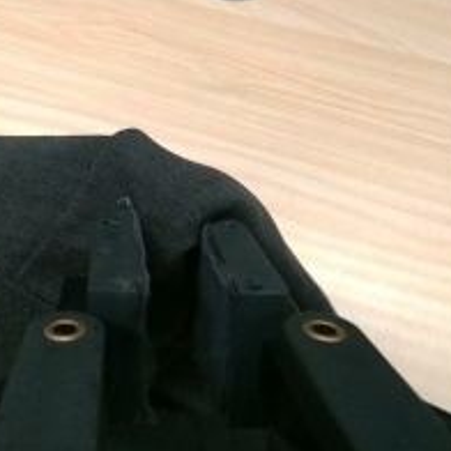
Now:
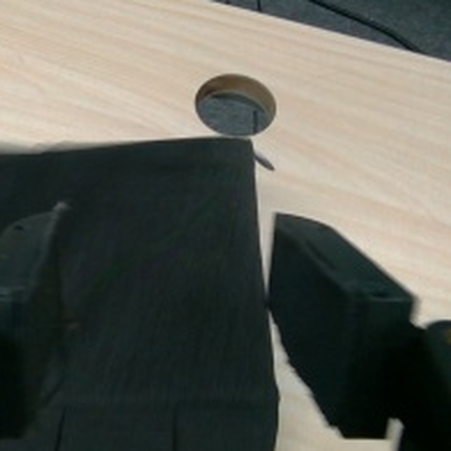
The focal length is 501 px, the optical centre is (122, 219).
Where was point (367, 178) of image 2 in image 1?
[353, 27]
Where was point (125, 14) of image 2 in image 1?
out of view
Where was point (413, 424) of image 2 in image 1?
on the gripper
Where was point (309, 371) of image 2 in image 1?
on the gripper
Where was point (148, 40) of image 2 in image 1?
out of view
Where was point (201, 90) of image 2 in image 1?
out of view
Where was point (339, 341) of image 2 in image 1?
on the gripper
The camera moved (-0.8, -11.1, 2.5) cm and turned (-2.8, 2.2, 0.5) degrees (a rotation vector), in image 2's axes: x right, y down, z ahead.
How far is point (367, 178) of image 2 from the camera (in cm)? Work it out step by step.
Same point in image 1: (353, 27)
Lens distortion: small
Without the rotation = (353, 27) rotated by (2.8, -2.2, -0.5) degrees = (333, 0)
Parallax in y = 0 − 178 = -178 px
Pixels from centre = 0 − 219 = -219 px
Depth = (focal length × move down − pixels from centre × move ahead) ÷ parallax = (501 × (-11.1) − (-219) × 2.5) ÷ (-178) = (-5561.1 − (-547.5)) ÷ (-178) = -5013.6 ÷ (-178) = 28.2 cm
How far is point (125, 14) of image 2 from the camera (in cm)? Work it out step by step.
Same point in image 1: out of view, so can't triangulate
Depth by eye ≈ 34.3 cm
